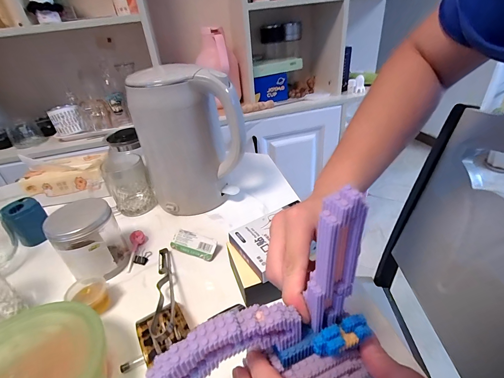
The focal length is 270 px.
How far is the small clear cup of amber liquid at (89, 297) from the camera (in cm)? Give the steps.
Edge pixels: (64, 297), (109, 297)
Physical size ≈ 6.1 cm
Apparent size = 109 - 64 = 45 px
Distance from the camera = focal length * physical size / apparent size = 270 * 6.1 / 45 = 36.6 cm
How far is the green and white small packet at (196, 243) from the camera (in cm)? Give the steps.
Edge pixels: (173, 237), (215, 252)
Physical size ≈ 7.2 cm
Apparent size = sqrt((215 - 173)^2 + (252 - 237)^2) = 45 px
Distance from the camera = focal length * physical size / apparent size = 270 * 7.2 / 45 = 43.2 cm
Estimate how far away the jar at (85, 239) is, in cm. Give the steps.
Edge pixels: (68, 203), (107, 280)
Physical size ≈ 12.6 cm
Apparent size = sqrt((107 - 68)^2 + (280 - 203)^2) = 86 px
Distance from the camera = focal length * physical size / apparent size = 270 * 12.6 / 86 = 39.6 cm
